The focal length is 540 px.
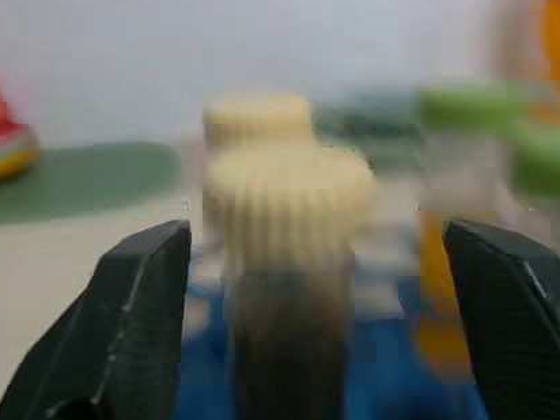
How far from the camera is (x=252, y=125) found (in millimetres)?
147

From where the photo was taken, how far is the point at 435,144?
17.5cm

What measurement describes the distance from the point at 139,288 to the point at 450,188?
133mm

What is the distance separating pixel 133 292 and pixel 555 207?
85 mm

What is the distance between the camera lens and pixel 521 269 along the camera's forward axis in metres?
0.075

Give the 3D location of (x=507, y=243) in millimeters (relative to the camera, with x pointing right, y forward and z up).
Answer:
(36, 87, -5)

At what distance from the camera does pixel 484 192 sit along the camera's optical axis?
18.1 cm

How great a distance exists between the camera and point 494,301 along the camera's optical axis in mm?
83

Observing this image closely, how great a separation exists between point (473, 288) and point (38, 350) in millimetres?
70

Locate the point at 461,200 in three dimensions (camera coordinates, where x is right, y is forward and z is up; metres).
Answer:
(0.060, 0.182, 0.003)

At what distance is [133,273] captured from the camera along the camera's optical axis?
0.244ft

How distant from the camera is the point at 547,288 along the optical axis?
0.071 metres

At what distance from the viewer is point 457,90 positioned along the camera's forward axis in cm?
17.0

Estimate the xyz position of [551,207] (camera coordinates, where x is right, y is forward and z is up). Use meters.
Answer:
(0.055, 0.110, 0.001)

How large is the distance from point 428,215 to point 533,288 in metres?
0.117

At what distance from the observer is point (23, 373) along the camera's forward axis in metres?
0.065
